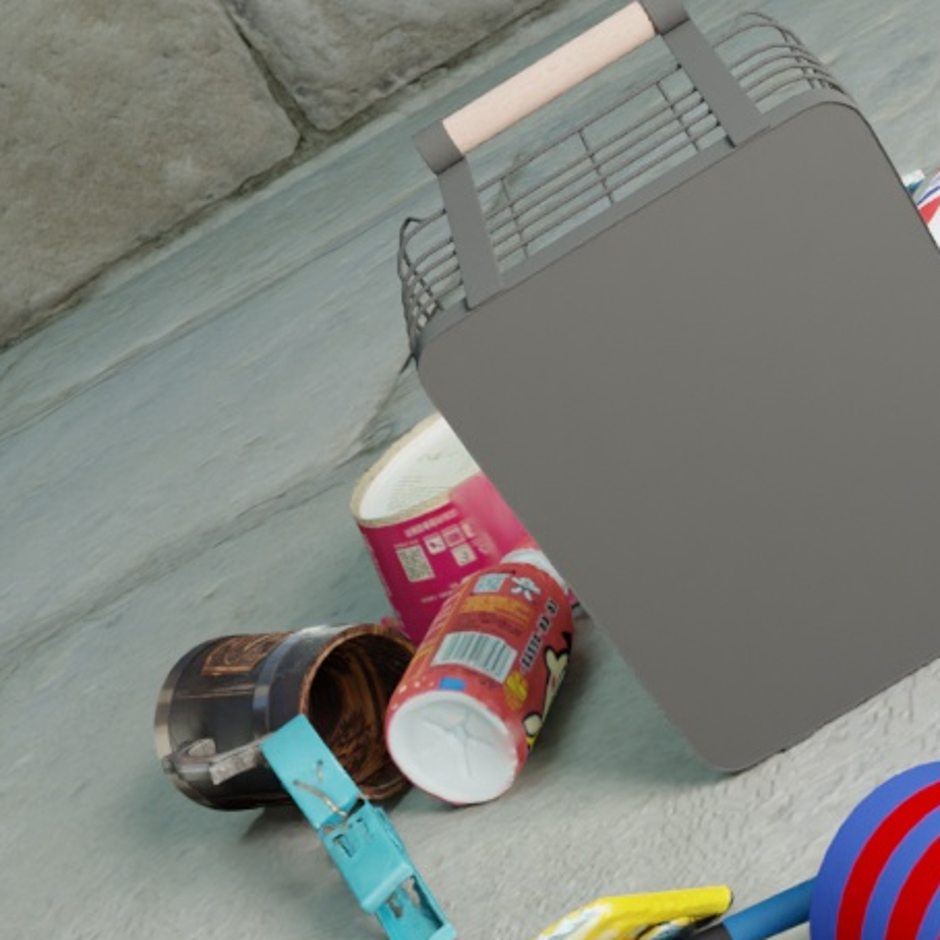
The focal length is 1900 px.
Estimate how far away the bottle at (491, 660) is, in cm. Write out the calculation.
Edge pixels: (543, 552), (421, 791)
Real size ≈ 11.4 cm
Size in pixels = sqrt((543 - 421)^2 + (791 - 552)^2) = 268 px
Depth = focal length * real size / size in pixels = 1900 * 11.4 / 268 = 80.8 cm
